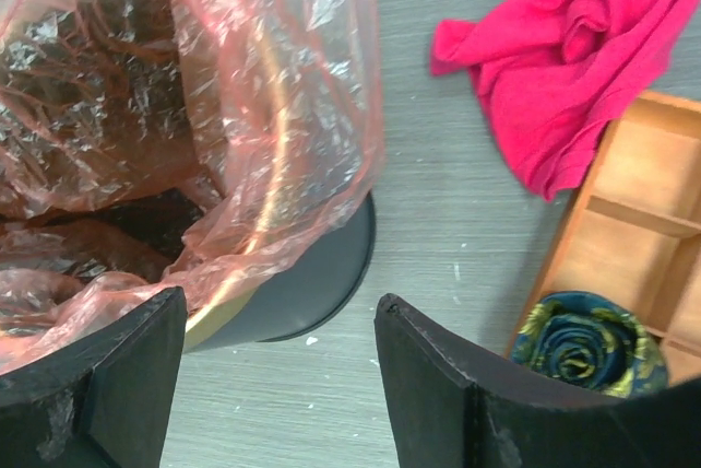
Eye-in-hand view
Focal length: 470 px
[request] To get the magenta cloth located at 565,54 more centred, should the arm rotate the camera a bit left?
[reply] no
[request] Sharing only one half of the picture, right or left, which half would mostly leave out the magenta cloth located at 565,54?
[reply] left
